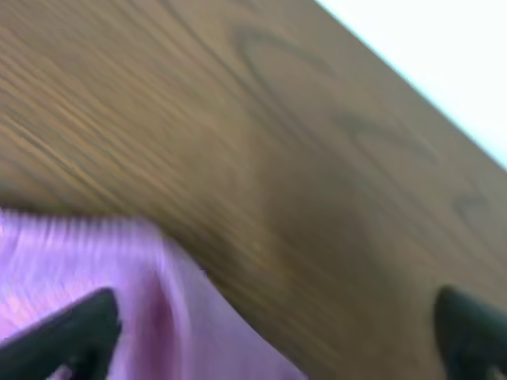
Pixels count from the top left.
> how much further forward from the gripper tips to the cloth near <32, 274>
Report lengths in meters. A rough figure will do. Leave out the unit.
0.05
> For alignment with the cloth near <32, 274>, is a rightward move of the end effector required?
no
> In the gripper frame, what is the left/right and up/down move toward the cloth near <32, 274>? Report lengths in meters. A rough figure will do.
left: 0.11, down: 0.03
